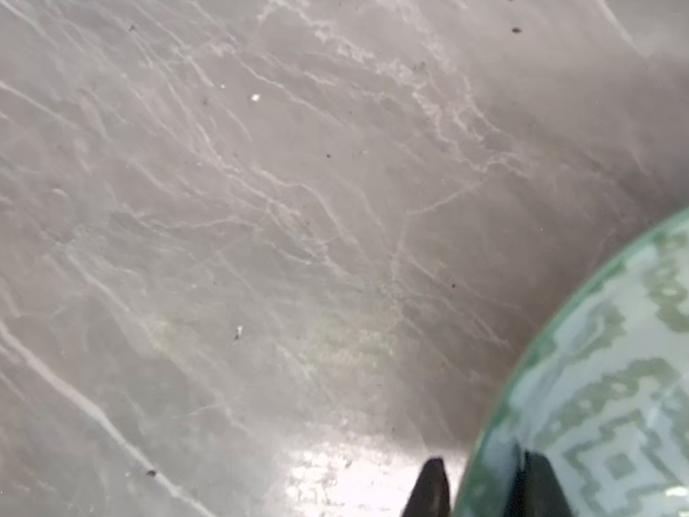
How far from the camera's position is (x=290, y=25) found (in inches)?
5.06

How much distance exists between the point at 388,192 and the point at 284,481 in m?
0.070

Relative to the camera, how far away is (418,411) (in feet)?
0.434

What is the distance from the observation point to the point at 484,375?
0.127m

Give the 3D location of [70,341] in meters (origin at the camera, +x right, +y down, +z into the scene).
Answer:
(-0.063, 0.017, 0.153)

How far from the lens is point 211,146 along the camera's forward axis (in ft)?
0.451

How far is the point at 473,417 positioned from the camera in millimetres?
128

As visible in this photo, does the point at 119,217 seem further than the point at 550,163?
Yes

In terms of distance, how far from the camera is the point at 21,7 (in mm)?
146

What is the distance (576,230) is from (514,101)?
1.27 inches

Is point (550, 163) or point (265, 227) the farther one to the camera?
point (265, 227)

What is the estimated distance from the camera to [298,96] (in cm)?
13.0

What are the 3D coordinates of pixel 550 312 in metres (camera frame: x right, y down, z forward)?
(0.049, 0.013, 0.121)

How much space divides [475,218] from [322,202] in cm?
3.7

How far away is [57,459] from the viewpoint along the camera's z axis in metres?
0.158

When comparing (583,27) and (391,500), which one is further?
(391,500)

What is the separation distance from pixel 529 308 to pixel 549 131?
0.040 meters

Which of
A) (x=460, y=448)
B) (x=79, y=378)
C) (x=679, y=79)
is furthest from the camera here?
(x=79, y=378)

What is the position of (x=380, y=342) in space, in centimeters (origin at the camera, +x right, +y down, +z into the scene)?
(1.0, 1.8, 13.3)

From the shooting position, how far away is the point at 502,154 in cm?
11.8

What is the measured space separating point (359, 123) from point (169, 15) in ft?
0.170

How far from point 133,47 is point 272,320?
7.0 centimetres

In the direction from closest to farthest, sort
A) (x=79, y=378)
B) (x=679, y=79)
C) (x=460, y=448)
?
(x=679, y=79), (x=460, y=448), (x=79, y=378)
